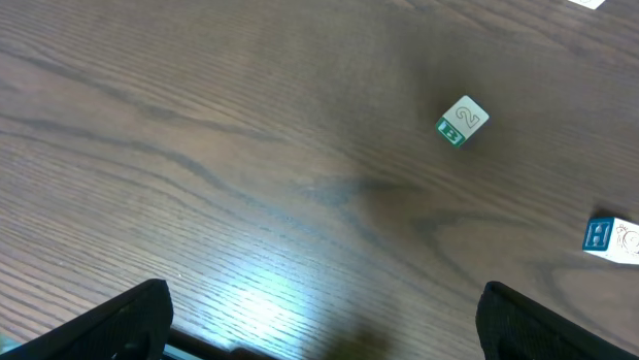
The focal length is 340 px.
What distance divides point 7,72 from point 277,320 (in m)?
0.40

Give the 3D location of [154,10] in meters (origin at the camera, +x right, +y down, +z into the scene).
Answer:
(-0.184, -0.188, 0.369)

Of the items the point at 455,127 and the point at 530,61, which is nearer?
the point at 455,127

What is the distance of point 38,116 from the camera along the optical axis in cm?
35.5

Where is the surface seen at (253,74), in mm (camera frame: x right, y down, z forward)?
(-69, -109, 348)

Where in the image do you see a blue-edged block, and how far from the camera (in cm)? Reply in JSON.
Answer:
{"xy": [615, 239], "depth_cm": 26.8}

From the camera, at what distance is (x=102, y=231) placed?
32.9 cm

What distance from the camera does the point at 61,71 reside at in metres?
0.36

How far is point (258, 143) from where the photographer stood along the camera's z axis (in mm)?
335

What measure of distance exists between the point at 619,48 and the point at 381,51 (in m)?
0.23

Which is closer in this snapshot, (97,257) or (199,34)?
(97,257)

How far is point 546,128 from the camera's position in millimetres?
319

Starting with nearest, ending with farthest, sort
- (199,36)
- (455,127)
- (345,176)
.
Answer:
1. (455,127)
2. (345,176)
3. (199,36)

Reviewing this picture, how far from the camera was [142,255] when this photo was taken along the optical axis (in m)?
0.32

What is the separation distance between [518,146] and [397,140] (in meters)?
0.12

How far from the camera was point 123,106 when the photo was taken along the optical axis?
1.151 feet

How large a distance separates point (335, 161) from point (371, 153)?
3.6 cm

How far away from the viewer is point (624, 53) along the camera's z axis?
1.074 ft
